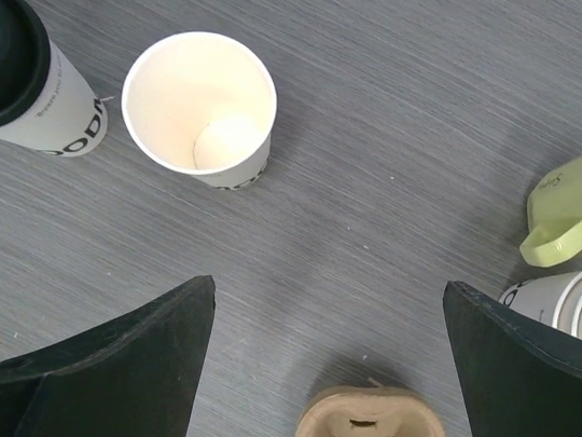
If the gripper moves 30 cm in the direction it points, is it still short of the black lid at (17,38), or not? No.
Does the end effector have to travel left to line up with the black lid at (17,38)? Yes.
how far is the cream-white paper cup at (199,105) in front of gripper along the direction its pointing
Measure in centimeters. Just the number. 19.8
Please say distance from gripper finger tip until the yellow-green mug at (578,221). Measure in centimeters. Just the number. 20.5
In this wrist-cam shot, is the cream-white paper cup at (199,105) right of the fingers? No.
